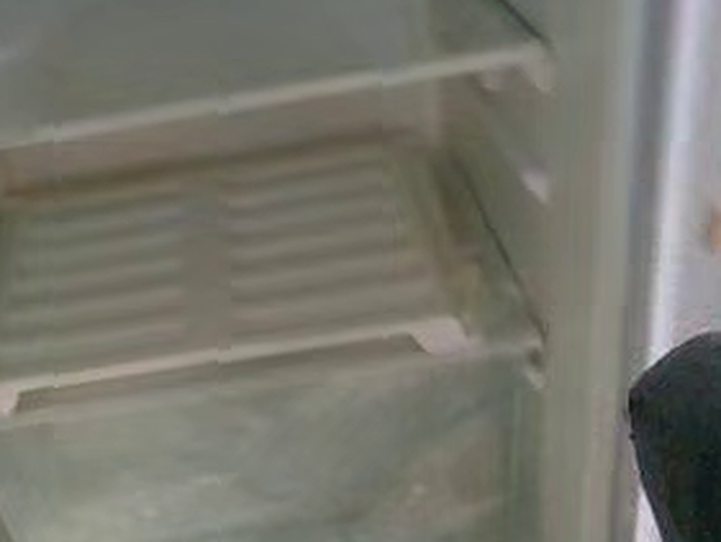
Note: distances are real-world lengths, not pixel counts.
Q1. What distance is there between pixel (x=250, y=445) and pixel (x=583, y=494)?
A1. 0.196 meters.

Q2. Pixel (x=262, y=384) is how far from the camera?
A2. 0.588 meters.

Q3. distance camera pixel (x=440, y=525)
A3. 0.686 meters.

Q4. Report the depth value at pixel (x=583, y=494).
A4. 0.591 meters.

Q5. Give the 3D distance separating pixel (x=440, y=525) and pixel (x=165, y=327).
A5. 0.231 meters.

